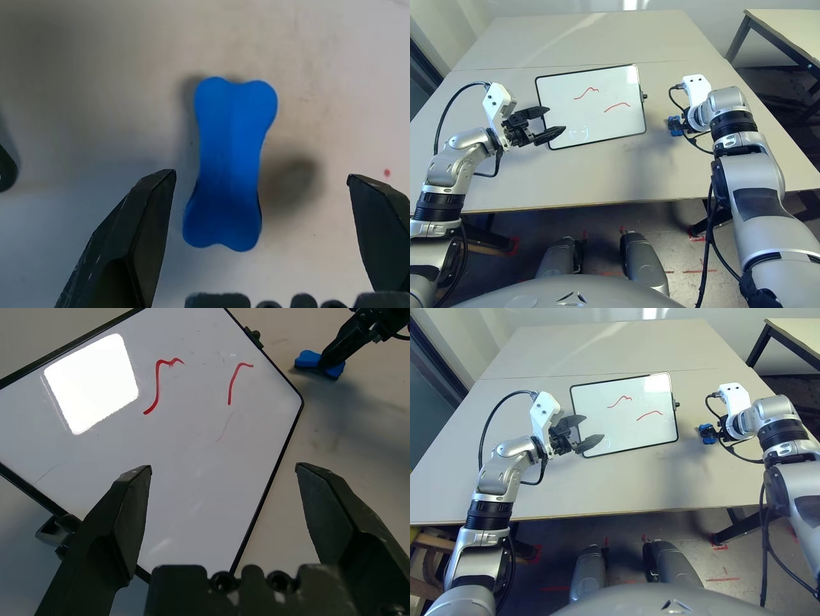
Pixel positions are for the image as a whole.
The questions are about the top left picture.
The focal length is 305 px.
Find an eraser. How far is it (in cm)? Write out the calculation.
Pixel: (227, 166)
Edges: (213, 245), (235, 82)
Size in pixels = √((235 − 213)² + (245 − 82)²) = 164 px
True size ≈ 6.4 cm
Distance = focal length × true size / size in pixels = 305 × 6.4 / 164 = 11.9 cm
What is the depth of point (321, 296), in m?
0.135
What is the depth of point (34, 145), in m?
0.127
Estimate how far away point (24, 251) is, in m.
0.131
